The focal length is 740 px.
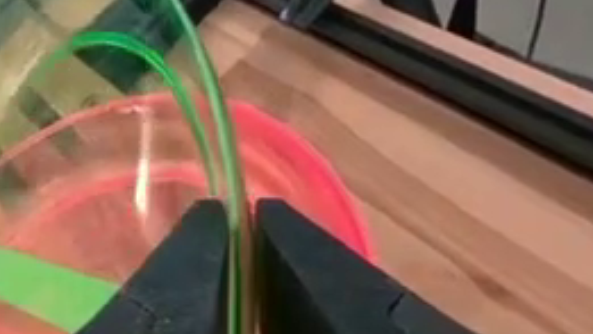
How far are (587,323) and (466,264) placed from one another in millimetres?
53

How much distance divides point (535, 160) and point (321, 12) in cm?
16.4

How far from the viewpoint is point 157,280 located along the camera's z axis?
78 mm

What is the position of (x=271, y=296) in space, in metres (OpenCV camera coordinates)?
(-0.004, 0.016, 0.096)

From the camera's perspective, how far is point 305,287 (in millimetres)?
81

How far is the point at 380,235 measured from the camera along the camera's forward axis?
1.240ft

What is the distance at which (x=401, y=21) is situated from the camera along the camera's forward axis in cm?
44.2

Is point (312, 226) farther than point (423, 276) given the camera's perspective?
No

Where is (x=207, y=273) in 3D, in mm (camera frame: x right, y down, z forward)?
(-10, 11, 80)

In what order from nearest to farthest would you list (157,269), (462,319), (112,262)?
(157,269), (112,262), (462,319)

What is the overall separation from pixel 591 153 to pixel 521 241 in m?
0.049

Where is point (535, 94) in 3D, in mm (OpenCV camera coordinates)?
(111, -35, 369)

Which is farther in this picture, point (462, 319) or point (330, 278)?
point (462, 319)

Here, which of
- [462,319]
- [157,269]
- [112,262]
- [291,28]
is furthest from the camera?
[291,28]

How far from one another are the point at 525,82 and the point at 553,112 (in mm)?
23

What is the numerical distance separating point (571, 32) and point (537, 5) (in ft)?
0.334

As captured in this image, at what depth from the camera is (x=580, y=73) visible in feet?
4.558

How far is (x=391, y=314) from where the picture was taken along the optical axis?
2.90 inches

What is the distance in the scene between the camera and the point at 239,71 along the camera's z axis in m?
0.489

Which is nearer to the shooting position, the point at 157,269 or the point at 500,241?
the point at 157,269

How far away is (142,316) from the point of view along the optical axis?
0.227ft

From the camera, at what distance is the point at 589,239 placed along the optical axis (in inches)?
13.36

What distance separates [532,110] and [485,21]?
1228 millimetres
